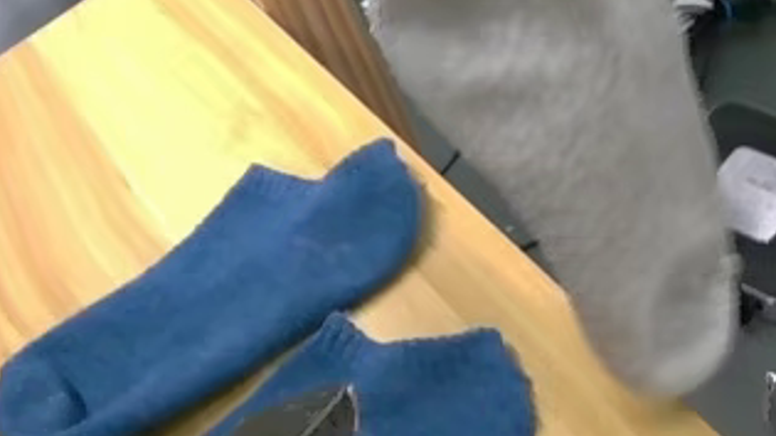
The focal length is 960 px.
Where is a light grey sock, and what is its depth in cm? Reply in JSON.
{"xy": [521, 6], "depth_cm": 20.6}
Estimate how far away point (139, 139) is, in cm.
45.4
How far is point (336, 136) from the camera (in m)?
0.41
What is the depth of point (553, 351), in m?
0.32
